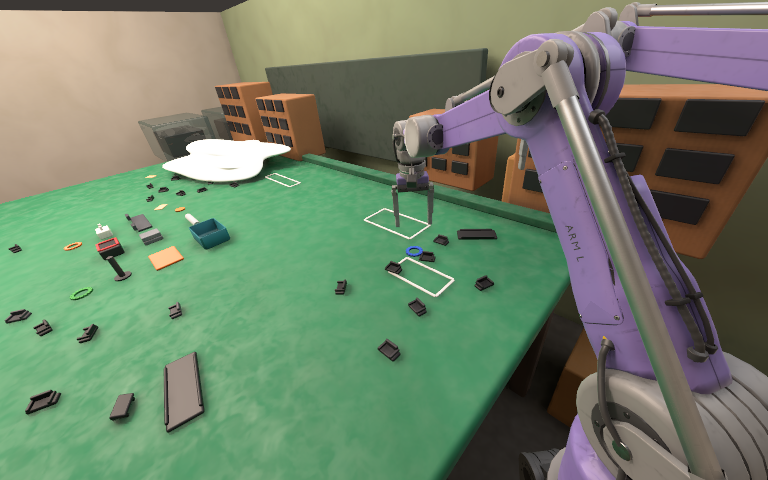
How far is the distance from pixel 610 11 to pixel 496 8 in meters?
1.121

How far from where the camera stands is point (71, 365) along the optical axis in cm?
64.3

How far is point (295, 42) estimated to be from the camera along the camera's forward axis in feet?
6.881

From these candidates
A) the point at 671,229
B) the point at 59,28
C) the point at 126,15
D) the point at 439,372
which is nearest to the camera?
the point at 439,372

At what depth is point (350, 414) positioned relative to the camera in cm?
50.4

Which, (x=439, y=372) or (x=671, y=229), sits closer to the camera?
(x=439, y=372)

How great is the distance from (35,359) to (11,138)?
96.89 inches

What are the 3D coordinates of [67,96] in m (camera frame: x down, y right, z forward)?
(-1.055, -2.327, 2.155)

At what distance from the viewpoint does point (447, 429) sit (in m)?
0.472

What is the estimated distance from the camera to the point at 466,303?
2.290ft

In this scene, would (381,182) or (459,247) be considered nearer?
(459,247)

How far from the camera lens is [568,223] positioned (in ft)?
0.933

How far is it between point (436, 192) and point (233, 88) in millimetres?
1643

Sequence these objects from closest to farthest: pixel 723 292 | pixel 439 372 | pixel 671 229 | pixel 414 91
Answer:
pixel 439 372 → pixel 671 229 → pixel 723 292 → pixel 414 91

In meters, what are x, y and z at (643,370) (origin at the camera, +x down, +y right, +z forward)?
(0.108, 0.216, 0.244)

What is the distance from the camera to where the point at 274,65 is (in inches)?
94.61

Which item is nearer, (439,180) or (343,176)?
(439,180)

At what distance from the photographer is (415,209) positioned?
3.713 feet

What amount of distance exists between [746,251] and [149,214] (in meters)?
2.288

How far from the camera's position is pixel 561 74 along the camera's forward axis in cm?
22.2

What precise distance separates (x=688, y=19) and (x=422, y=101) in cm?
93.4

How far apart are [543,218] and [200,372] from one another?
999 mm

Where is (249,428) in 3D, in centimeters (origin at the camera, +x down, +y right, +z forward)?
(32.1, -22.9, 49.9)
